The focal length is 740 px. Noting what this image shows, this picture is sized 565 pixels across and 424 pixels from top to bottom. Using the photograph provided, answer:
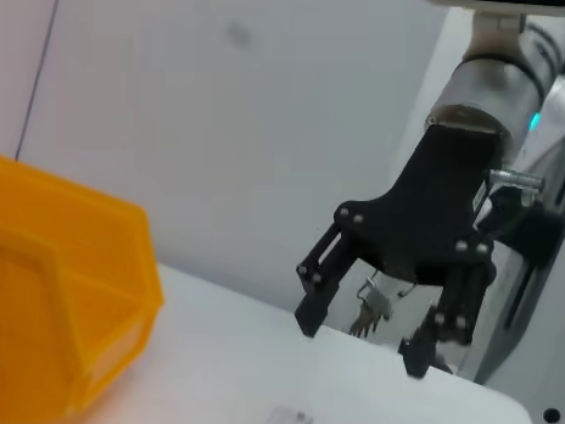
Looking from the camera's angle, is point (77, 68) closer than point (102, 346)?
No

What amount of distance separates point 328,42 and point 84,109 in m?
0.278

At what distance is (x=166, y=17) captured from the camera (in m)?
0.801

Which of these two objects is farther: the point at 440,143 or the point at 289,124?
the point at 289,124

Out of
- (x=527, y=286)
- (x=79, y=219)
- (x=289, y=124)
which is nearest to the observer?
(x=79, y=219)

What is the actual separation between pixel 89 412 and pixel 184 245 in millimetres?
371

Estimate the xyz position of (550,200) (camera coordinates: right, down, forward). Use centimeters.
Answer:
(68.7, -3.0, 191.2)

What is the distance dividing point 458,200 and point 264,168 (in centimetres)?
41.7

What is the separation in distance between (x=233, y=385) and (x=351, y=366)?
15.7cm

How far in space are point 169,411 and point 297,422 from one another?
99 millimetres

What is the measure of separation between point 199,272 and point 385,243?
45.3 centimetres

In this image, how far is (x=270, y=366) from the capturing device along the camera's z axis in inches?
24.96

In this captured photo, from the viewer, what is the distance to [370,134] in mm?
798

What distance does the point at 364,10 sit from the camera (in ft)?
2.561

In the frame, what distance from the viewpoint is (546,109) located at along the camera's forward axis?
5.891 ft

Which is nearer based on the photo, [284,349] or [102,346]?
[102,346]

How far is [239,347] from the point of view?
64.9 centimetres

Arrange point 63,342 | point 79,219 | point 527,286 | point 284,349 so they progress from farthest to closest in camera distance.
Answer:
1. point 527,286
2. point 284,349
3. point 79,219
4. point 63,342

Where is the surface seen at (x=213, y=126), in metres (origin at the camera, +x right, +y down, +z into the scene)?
(-0.075, -0.094, 0.811)

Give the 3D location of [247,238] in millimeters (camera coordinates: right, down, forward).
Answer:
(-39, 29, 824)

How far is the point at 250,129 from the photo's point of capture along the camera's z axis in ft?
2.651

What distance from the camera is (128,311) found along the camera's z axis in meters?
0.511

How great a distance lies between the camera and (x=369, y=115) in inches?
31.30
